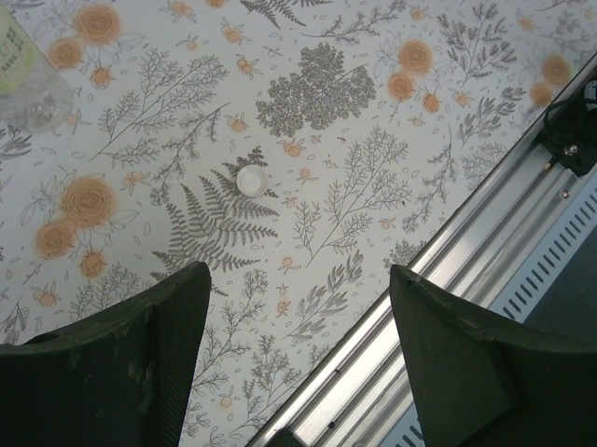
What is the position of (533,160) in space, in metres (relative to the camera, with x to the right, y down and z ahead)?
(0.271, -0.072, 0.411)

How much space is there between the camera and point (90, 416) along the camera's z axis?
73 mm

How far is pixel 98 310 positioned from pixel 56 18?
10.86 inches

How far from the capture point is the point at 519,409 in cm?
6.6

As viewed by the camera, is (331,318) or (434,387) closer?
(434,387)

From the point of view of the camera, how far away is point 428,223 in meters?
0.378

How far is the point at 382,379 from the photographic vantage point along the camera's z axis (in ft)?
1.150

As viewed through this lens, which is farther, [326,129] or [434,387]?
[326,129]

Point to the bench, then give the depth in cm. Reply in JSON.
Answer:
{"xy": [448, 140], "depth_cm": 39.5}

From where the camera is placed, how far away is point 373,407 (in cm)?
34.5

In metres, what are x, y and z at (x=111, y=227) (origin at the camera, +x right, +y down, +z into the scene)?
(-0.164, 0.003, 0.325)

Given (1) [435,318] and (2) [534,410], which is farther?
(1) [435,318]

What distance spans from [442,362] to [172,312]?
8.0 cm

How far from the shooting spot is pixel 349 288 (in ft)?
1.166

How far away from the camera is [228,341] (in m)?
0.330

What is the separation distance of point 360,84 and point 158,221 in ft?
0.815

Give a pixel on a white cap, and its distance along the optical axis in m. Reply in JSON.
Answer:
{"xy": [250, 180], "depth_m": 0.346}

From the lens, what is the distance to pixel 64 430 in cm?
6.5

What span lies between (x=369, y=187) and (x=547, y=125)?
0.737 ft
